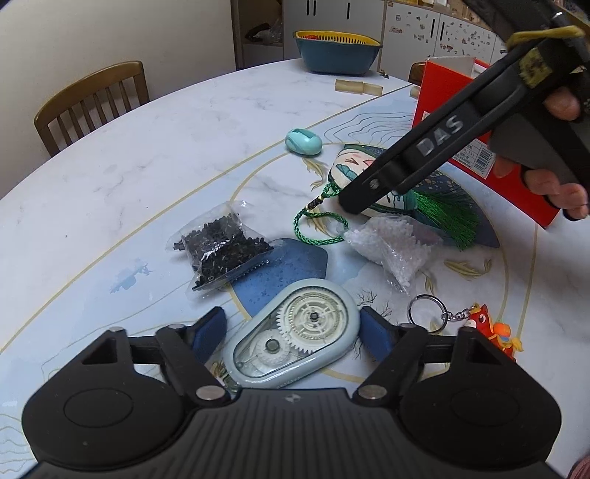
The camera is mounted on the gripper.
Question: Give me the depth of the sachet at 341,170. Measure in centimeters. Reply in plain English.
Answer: The z-distance from the camera to the sachet at 341,170 is 19.6 cm.

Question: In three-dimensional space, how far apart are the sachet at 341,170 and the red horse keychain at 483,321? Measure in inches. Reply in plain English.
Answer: The red horse keychain at 483,321 lies at a distance from the sachet at 341,170 of about 5.8 in.

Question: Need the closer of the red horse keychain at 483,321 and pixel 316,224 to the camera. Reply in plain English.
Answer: Of pixel 316,224 and the red horse keychain at 483,321, the one nearer the lens is the red horse keychain at 483,321.

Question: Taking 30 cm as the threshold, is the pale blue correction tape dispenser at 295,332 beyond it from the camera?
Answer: Nope

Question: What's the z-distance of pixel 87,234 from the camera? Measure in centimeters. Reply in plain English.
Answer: From the lens, pixel 87,234 is about 21.0 cm away.

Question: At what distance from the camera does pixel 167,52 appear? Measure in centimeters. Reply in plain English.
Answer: The z-distance from the camera to pixel 167,52 is 86.2 cm.

